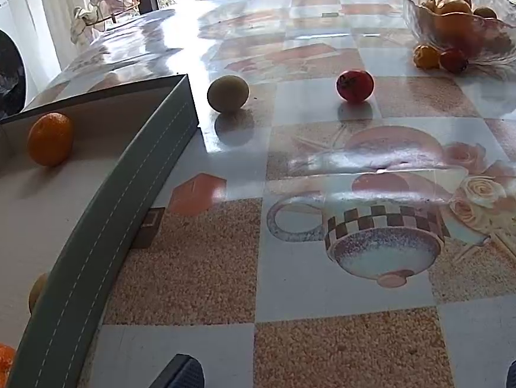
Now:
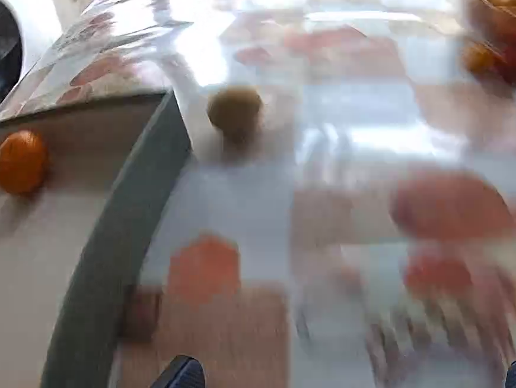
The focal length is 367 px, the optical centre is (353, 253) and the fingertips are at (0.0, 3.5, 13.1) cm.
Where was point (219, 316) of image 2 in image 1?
[206, 222]
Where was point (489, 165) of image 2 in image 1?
[430, 125]
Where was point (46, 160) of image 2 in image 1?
[72, 137]
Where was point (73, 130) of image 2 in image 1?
[96, 115]
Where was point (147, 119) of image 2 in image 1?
[163, 99]
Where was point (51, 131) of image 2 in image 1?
[77, 116]
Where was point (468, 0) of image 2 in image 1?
[416, 13]
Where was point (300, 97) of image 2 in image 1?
[278, 90]
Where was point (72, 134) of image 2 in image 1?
[94, 119]
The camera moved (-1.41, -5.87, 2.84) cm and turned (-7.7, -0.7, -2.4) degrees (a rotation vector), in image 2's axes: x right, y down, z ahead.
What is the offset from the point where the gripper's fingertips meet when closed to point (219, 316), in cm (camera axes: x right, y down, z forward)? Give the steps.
Same point in image 1: (206, 222)
Lens distortion: small
With the camera's turn undone = (206, 222) rotated by (7.7, 0.7, 2.4) degrees = (211, 166)
Disparity in y = 166 - 316 = -150 px
Pixels from centre = 166 - 253 = -87 px
Depth = (focal length * move down - pixels from centre * move ahead) / disparity = (367 * (-5.87) - (-87) * 2.84) / (-150) = (-2154.29 - (-247.08)) / (-150) = -1907.21 / (-150) = 12.7 cm
Right of the camera ~ -4.9 cm
Down from the camera ~ 2.3 cm
From the fingertips = (right, down, depth) - fingertips = (-4.9, 2.3, 12.7) - (0.0, 3.5, 13.1) = (-4.9, -1.2, -0.4) cm
Would closing now pinch that exact spot? maybe
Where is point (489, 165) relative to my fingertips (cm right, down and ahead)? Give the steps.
Same point in image 1: (430, 125)
Lens distortion: noticeable, but triangulation still works here
With the camera's turn undone = (430, 125) rotated by (7.7, 0.7, 2.4) degrees = (446, 70)
Disparity in y = 70 - 165 = -95 px
Pixels from centre = 70 - 253 = -183 px
Depth = (focal length * move down - pixels from centre * move ahead) / disparity = (367 * (-5.87) - (-183) * 2.84) / (-95) = (-2154.29 - (-519.72)) / (-95) = -1634.57 / (-95) = 17.2 cm
Right of the camera ~ 6.8 cm
Down from the camera ~ -4.4 cm
From the fingertips = (right, down, depth) - fingertips = (6.8, -4.4, 17.2) - (0.0, 3.5, 13.1) = (6.8, -7.9, 4.1) cm
Would closing now pinch that exact spot? no
